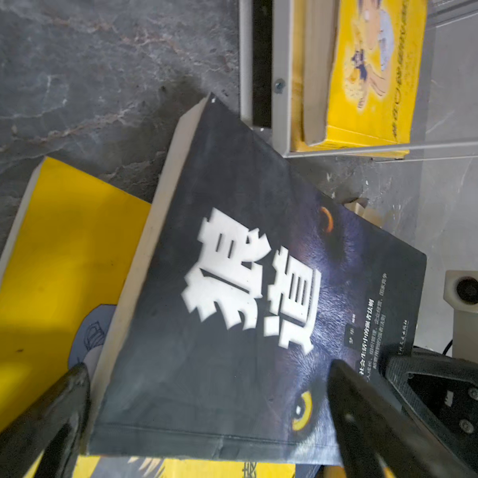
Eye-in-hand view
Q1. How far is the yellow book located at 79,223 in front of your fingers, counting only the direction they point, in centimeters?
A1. about 2.9 centimeters

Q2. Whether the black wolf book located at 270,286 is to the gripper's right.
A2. yes

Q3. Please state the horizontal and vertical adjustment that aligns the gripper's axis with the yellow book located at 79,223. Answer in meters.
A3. left 0.048 meters, up 0.044 meters

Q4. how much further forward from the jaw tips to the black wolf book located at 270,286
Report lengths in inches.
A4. about 2.1 inches

